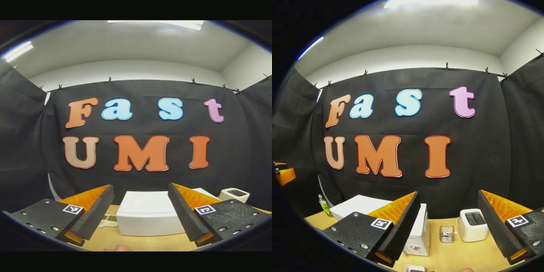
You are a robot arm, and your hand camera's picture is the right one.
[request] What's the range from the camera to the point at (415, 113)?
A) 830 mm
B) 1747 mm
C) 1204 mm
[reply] A
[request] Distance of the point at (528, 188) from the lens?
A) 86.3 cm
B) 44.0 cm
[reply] B
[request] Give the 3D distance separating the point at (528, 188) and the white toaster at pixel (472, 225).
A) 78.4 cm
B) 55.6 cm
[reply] B
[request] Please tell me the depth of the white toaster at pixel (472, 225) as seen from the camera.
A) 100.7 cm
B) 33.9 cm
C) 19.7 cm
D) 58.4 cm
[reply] B
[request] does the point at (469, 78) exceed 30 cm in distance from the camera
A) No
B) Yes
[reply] B
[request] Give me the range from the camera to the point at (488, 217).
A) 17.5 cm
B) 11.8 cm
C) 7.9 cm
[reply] C
